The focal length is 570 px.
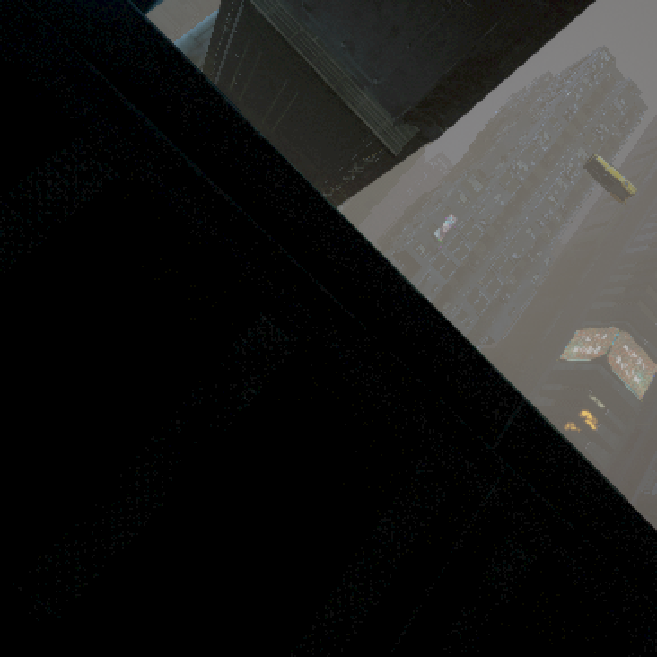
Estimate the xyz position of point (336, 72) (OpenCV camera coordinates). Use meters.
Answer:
(0.19, -5.47, 11.79)

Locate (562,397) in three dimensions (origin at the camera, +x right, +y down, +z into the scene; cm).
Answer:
(3168, 902, 7609)

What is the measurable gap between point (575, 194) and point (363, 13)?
73.4 meters

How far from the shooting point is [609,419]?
244 feet

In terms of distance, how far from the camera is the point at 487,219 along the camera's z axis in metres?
68.8

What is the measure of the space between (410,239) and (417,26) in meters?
57.2

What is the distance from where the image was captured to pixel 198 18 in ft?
198

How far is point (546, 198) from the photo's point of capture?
7191 centimetres

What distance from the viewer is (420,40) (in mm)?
10935

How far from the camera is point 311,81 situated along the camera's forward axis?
1275 cm

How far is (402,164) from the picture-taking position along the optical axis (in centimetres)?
7133

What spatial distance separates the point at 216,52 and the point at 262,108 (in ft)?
6.57

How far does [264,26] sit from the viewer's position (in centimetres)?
1225

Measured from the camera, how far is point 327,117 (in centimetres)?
1349

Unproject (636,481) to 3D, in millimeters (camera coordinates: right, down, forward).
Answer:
(39086, 19130, 71783)

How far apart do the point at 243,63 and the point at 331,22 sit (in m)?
3.49
